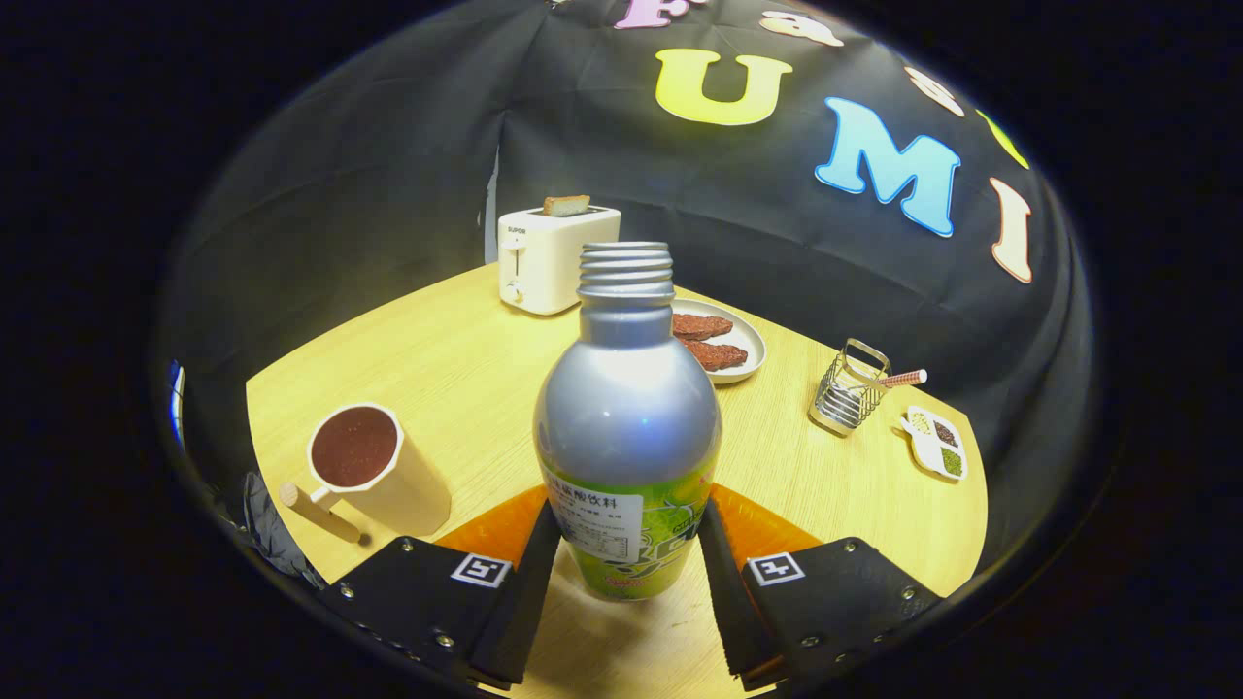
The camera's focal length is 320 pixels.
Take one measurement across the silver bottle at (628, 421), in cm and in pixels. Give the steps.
True size ≈ 5.6 cm
Edges: (535, 421), (721, 421)
Size in the image = 721 - 535 = 186 px
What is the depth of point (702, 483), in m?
0.096
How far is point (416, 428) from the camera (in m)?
0.277
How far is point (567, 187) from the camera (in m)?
0.775
